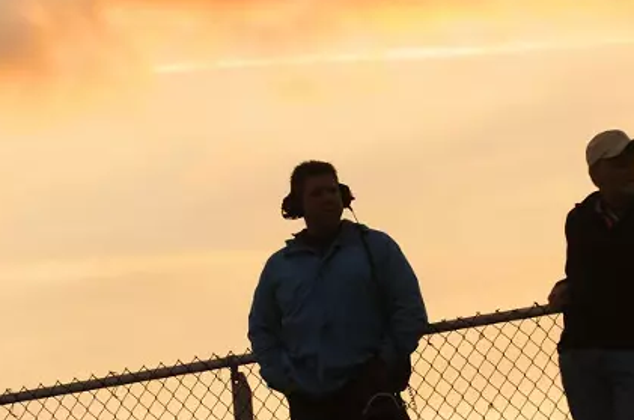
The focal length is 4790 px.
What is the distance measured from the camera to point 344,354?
19.5 meters

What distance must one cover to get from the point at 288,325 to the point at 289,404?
341mm

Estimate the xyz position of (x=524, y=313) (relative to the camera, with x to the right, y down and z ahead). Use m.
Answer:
(0.90, 0.45, 20.69)

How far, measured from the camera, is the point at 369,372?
19.6 meters

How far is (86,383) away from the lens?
72.3 feet

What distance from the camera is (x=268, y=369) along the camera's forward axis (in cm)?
1992

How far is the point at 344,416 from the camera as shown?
1961 centimetres

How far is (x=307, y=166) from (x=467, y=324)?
1.31 metres

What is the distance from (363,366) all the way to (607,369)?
1009 mm

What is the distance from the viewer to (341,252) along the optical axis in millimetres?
19939

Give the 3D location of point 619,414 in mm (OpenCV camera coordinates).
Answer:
(1214, 822, 19206)

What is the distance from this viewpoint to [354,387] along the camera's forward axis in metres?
19.6

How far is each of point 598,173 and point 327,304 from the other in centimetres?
124

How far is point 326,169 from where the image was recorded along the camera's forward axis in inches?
786

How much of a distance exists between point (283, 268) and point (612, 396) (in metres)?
1.59

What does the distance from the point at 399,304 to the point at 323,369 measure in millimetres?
425

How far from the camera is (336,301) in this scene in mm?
19654

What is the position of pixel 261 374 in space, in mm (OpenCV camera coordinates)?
(-235, 692, 20215)
